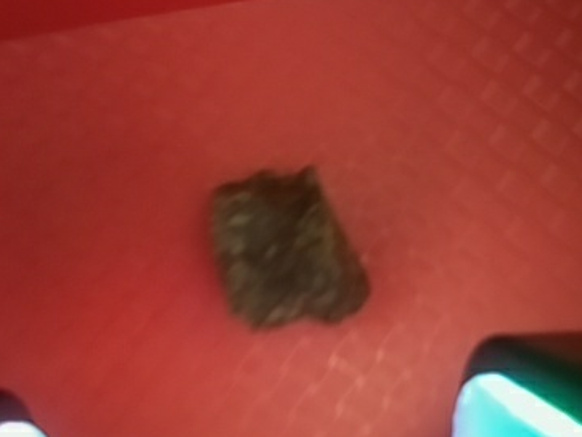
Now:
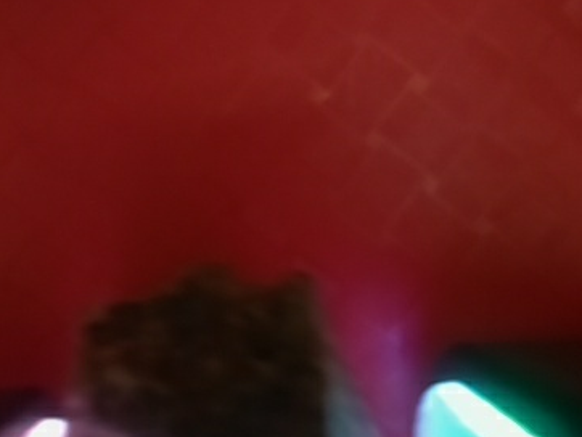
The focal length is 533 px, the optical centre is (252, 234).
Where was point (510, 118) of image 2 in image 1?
[399, 113]
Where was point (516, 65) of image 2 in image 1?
[400, 88]
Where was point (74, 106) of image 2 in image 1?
[188, 111]
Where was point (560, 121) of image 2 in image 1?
[423, 113]
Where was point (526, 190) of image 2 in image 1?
[409, 147]
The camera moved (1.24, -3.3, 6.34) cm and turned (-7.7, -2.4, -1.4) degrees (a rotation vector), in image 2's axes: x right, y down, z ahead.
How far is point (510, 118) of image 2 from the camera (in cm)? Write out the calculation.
Same point in image 1: (399, 113)
Lens distortion: small
Without the rotation = (399, 113) rotated by (7.7, 2.4, 1.4) degrees = (434, 37)
Shift in y = 37 − 118 = -81 px
Pixels from centre = 37 − 234 = -197 px
Depth = (focal length × move down − pixels from centre × move ahead) ÷ shift = (533 × (-3.3) − (-197) × 6.34) ÷ (-81) = (-1758.9 − (-1248.98)) ÷ (-81) = -509.92 ÷ (-81) = 6.3 cm
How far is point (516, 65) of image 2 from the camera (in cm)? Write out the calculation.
Same point in image 1: (400, 88)
Lens distortion: too large to triangulate
Estimated depth ≈ 6.2 cm
